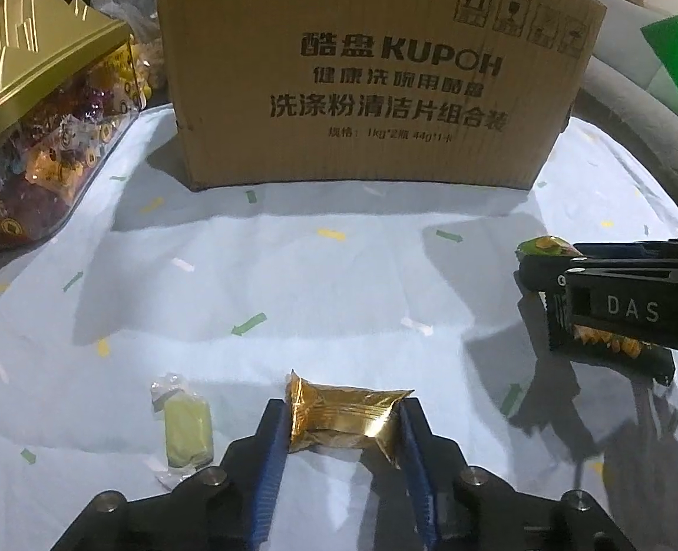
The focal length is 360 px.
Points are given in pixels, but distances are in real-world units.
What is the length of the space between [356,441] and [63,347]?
0.140 meters

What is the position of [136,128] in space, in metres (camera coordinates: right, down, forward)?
(-0.180, -0.137, 0.271)

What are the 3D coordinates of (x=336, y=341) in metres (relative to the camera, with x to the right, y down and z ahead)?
(-0.001, 0.027, 0.145)

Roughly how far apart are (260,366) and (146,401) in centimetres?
4.9

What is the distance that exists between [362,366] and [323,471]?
44mm

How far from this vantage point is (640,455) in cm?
11.0

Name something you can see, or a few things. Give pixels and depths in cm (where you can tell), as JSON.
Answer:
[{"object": "pale yellow sweet", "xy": [188, 429], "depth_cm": 10.9}, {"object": "gold-lidded candy tub", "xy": [23, 135]}, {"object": "gold wrapper", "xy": [344, 418], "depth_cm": 11.7}, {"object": "cardboard box", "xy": [376, 76], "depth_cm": 16.3}]

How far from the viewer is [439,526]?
6.1cm

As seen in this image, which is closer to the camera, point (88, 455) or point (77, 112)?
point (88, 455)

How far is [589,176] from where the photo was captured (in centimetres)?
26.7

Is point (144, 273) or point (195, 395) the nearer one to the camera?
point (195, 395)

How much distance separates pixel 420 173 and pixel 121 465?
219 millimetres

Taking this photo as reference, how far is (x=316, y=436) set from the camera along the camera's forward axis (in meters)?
0.117

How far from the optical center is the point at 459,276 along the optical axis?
0.566 feet

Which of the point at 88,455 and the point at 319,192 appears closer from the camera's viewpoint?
the point at 88,455

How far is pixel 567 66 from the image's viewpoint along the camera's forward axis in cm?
15.1

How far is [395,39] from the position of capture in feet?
0.481

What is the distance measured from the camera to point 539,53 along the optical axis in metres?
0.147
